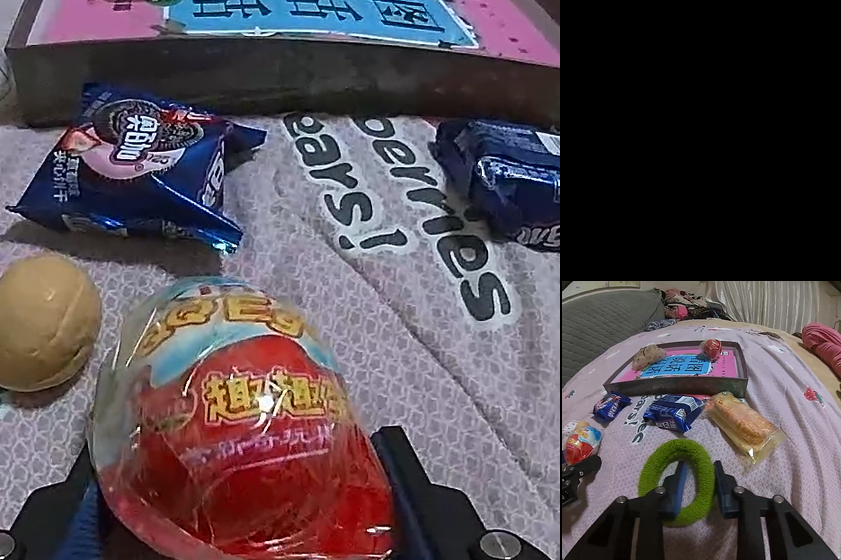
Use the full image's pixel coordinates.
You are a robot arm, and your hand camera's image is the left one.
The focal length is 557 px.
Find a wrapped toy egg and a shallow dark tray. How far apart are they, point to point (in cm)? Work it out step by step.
Wrapped toy egg: at (245, 425), depth ≈ 8.5 cm
Shallow dark tray: at (317, 84), depth ≈ 21.4 cm
Offset across the image ≈ 10.9 cm
Depth offset = 21.4 − 8.5 = 12.9 cm
Distance = √(offset across the image² + depth offset²) = √(10.9² + 12.9²) = 16.9 cm
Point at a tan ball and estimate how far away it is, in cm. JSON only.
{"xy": [39, 335], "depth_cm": 12.1}
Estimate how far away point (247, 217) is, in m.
0.177
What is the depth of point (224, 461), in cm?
8.3
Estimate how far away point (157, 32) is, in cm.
24.5
